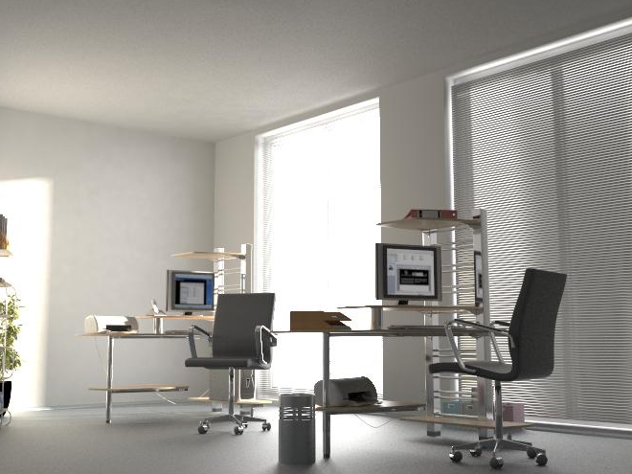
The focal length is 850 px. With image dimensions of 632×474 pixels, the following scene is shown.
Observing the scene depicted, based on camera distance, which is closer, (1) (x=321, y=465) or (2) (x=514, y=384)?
(1) (x=321, y=465)

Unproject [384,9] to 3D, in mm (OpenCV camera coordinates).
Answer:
(484, -1611, 5979)

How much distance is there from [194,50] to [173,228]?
3173 mm

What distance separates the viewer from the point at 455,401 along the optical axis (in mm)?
6610

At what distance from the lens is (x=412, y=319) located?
7.39m

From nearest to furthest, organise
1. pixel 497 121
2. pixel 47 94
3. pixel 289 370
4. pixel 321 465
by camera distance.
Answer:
pixel 321 465 → pixel 497 121 → pixel 47 94 → pixel 289 370

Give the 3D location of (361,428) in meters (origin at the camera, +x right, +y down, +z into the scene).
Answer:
(0.35, 1.46, 6.51)

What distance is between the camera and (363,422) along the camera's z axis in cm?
695

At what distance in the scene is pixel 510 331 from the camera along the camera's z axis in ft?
14.8

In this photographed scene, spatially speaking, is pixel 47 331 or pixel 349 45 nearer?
pixel 349 45

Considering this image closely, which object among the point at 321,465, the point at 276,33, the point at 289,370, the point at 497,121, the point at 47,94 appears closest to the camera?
the point at 321,465

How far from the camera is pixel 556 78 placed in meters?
6.49

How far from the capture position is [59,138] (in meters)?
8.84

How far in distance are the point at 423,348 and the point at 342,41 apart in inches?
105

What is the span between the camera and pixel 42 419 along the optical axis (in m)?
7.37

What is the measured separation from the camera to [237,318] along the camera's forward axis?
6.72m

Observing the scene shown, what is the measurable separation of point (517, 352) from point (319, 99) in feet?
14.3

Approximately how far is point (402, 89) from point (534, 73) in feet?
4.56

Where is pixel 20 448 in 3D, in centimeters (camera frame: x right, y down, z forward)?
(-187, 134, 541)

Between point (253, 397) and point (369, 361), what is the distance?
3.92 ft

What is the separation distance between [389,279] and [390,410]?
906 mm

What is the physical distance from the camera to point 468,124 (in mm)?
7147

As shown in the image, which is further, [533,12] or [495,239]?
[495,239]
